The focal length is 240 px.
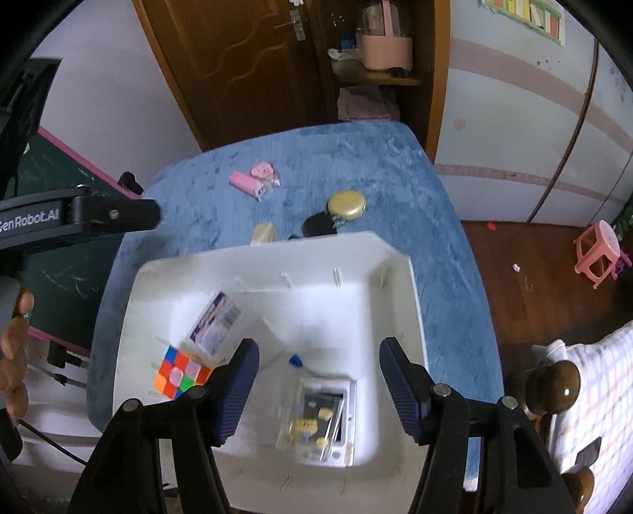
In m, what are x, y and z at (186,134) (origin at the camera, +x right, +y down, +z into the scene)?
(-0.808, -0.880, 1.127)

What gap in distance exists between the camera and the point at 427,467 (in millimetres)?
44

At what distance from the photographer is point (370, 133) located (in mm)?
433

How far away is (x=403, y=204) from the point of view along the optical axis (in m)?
0.331

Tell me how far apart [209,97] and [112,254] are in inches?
43.12

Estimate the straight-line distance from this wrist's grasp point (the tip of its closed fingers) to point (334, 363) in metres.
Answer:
0.128

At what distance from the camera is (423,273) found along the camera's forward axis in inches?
10.93

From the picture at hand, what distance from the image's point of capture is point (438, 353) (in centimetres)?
23.2

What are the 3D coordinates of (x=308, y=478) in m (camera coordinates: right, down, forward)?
(-0.011, 0.203, 0.188)

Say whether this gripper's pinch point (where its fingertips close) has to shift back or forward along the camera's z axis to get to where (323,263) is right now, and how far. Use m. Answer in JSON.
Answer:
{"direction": "forward", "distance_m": 0.122}

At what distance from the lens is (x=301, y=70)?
2.985 feet

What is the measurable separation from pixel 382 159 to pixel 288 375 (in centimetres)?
37.3

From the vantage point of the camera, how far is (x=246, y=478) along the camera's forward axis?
18.3 centimetres

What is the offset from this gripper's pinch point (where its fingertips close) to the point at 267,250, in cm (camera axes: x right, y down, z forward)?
(-5.1, -6.4, 10.1)

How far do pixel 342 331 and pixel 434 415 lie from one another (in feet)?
0.643

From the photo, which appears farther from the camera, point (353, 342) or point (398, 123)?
point (398, 123)

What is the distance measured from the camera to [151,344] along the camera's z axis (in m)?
0.251

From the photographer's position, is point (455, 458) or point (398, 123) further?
point (398, 123)

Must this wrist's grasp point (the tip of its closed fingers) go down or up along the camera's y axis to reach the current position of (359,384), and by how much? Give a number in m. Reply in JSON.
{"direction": "down", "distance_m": 0.071}

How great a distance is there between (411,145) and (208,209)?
400mm

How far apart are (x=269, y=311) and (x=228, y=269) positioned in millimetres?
70

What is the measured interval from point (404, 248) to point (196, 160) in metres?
0.529

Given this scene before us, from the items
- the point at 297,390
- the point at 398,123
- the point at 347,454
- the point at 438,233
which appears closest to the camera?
the point at 347,454

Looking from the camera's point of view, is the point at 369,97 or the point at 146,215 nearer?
the point at 146,215

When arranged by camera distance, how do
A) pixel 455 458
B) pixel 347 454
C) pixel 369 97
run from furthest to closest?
pixel 369 97, pixel 347 454, pixel 455 458

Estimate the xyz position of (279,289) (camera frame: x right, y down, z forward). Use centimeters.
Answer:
(-4.8, 1.2, 29.4)

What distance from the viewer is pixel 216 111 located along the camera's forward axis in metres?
1.098
